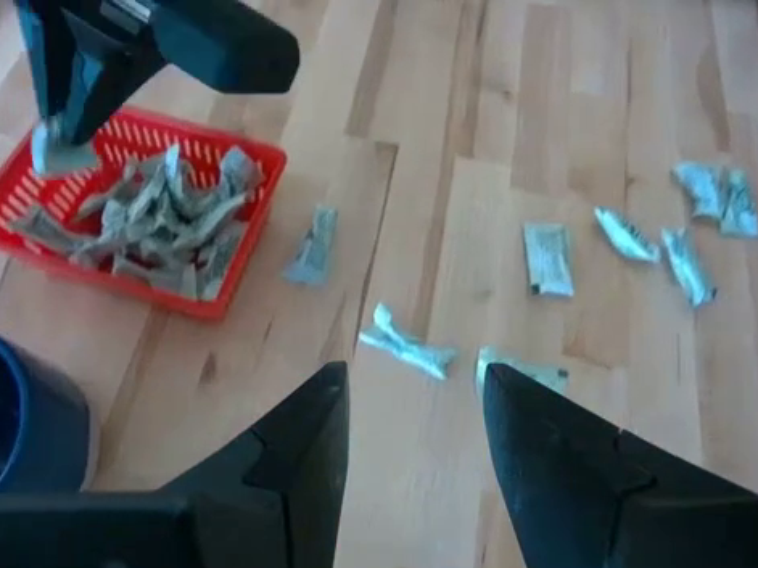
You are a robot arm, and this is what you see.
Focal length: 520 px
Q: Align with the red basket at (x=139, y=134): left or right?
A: left
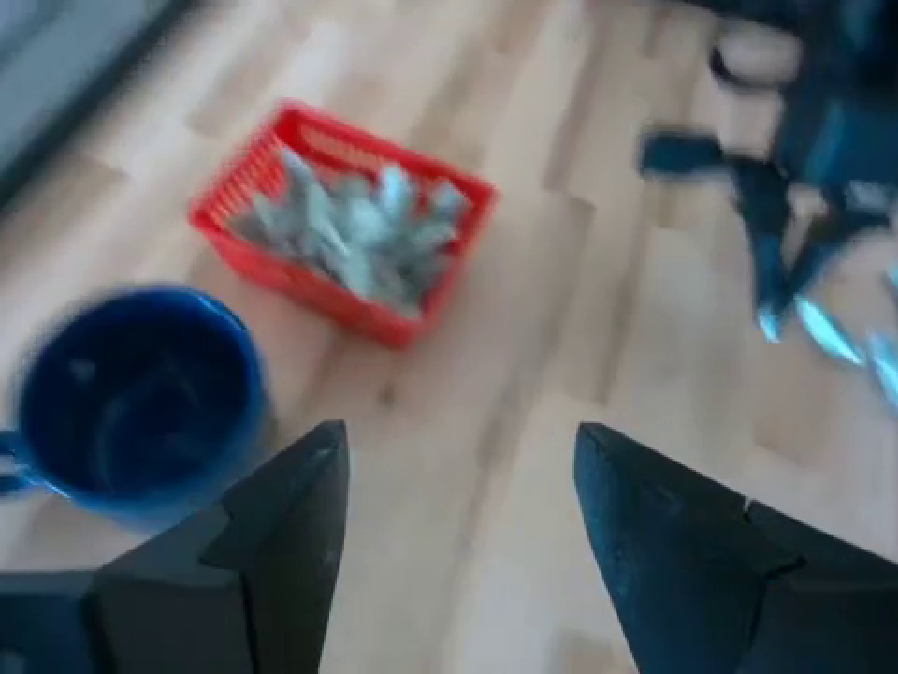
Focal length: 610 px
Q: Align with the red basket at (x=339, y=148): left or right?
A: left
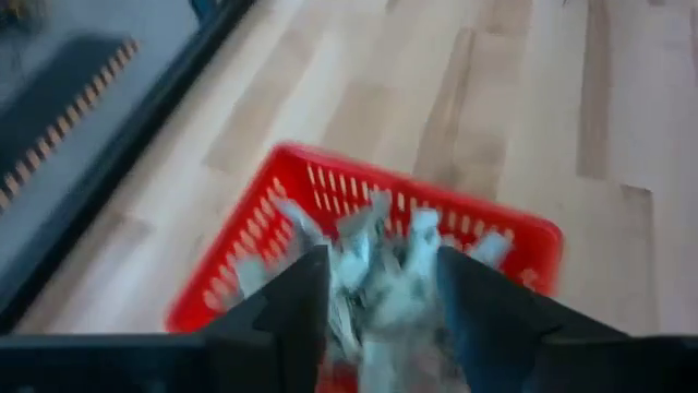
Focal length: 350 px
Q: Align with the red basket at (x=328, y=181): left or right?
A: left
